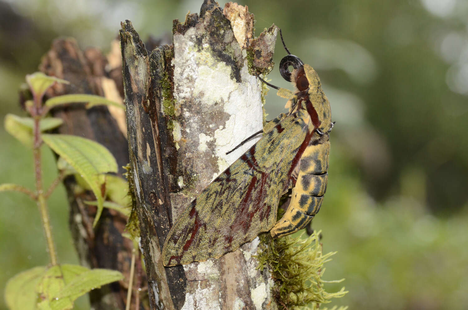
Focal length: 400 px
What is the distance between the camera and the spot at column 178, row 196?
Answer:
It's 100 millimeters away.
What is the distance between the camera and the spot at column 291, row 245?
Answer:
It's 117 millimeters away.
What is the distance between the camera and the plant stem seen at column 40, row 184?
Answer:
It's 139 millimeters away.
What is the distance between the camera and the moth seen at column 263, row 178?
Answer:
It's 105 millimeters away.
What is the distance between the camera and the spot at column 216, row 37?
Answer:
It's 96 millimeters away.
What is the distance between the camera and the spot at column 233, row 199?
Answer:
It's 102 millimeters away.
